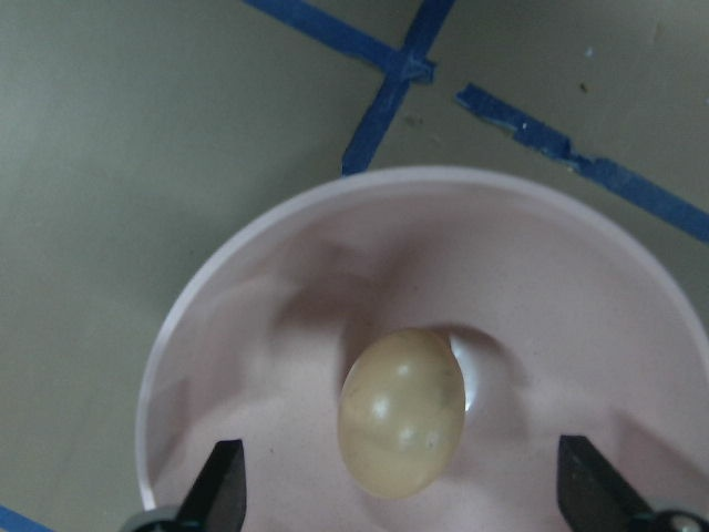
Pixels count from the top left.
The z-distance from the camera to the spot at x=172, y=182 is 191 mm.
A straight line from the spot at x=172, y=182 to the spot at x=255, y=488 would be 113 mm long.
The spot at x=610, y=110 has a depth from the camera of 183 mm.
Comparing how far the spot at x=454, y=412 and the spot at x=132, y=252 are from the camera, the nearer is the spot at x=454, y=412.
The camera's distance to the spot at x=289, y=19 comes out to 182 mm.
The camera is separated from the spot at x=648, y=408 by 163 mm.
